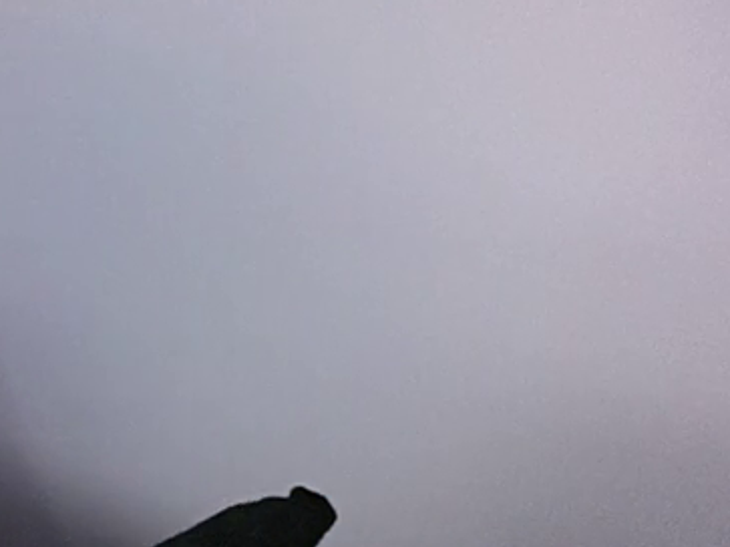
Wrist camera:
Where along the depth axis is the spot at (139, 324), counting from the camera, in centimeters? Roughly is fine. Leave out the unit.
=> 73
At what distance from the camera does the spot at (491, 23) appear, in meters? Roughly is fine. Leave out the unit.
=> 0.54
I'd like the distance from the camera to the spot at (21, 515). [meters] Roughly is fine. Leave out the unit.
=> 0.88
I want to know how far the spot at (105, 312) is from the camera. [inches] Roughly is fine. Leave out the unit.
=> 29
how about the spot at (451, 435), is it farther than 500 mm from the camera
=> yes
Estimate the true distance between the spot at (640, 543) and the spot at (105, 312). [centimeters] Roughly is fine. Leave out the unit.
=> 61
